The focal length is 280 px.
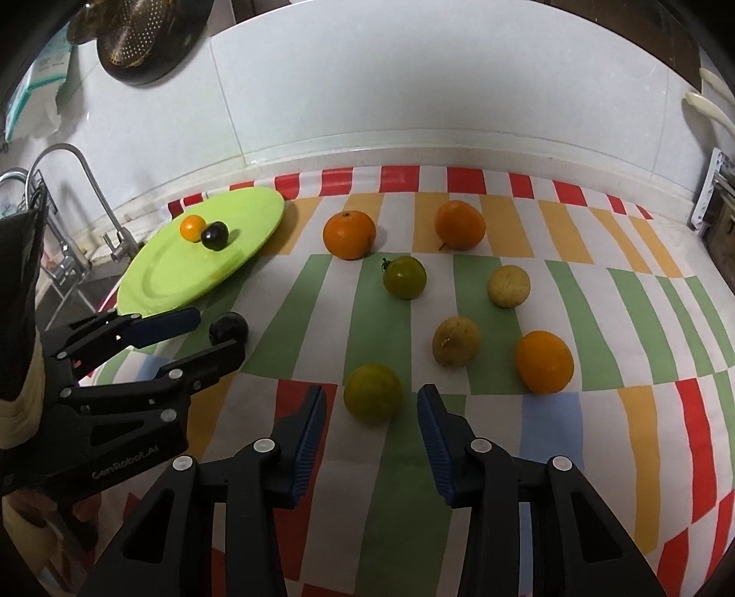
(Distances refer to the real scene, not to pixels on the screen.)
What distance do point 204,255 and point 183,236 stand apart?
0.05m

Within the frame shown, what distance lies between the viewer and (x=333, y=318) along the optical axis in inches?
7.26

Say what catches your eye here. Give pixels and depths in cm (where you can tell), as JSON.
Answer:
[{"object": "tap", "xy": [96, 187]}, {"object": "yellow-green fruit", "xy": [372, 393], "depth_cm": 12.6}, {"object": "striped cloth", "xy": [597, 322], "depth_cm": 15.3}]

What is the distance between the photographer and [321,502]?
11.2 cm

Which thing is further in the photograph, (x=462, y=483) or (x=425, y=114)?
(x=425, y=114)

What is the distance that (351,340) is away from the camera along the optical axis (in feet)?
0.56

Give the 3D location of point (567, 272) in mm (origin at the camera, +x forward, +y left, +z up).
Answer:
(186, -157, 35)

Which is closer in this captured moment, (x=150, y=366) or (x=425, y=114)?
(x=150, y=366)

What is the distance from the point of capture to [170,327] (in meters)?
0.15

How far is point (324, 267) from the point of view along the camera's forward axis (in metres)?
0.22

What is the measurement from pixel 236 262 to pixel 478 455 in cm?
21.9

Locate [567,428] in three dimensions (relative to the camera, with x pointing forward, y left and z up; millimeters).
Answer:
(115, -104, -60)

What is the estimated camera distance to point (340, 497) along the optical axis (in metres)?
0.11

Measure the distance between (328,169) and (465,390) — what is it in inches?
11.32

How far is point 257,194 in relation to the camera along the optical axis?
0.969ft

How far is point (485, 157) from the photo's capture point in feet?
0.88

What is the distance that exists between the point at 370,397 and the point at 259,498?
0.253 ft
